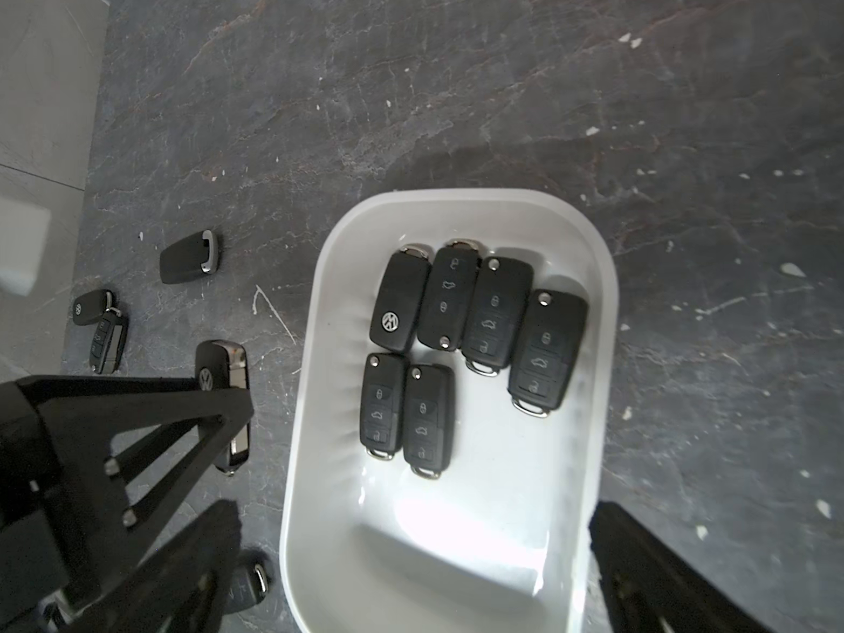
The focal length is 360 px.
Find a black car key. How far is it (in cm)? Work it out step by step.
Pixel: (556, 310)
Edge pixels: (529, 414), (562, 292)
Apparent size = sqrt((562 - 529)^2 + (414 - 292)^2) = 126 px
Actual size ≈ 7.0 cm
Depth = focal length * actual size / apparent size = 360 * 7.0 / 126 = 20.0 cm
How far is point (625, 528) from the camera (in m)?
0.081
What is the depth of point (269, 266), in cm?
32.8
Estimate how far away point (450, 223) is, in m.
0.212
